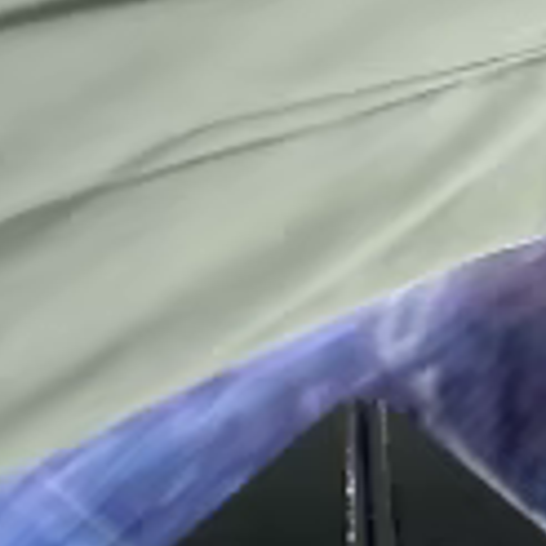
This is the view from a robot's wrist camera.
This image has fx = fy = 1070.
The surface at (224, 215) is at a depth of 326 mm.
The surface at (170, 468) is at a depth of 335 mm.
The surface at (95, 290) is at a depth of 304 mm.
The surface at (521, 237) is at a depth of 418 mm.
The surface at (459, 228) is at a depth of 395 mm.
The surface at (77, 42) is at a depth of 281 mm.
